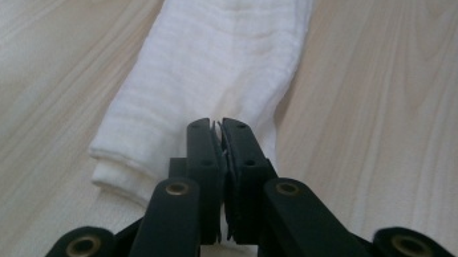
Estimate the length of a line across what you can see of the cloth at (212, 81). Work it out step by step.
Real size ≈ 6.7 cm
Edges: (137, 63), (280, 98)
Apparent size = √((280 - 137)² + (98 - 63)²) = 147 px
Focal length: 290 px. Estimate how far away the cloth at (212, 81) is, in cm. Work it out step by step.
Depth = focal length · real size / apparent size = 290 · 6.7 / 147 = 13.2 cm
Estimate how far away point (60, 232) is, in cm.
10.8
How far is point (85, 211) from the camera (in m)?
0.112
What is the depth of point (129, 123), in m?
0.103
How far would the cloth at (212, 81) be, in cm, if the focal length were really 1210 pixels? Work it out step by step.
Depth = focal length · real size / apparent size = 1210 · 6.7 / 147 = 55.1 cm
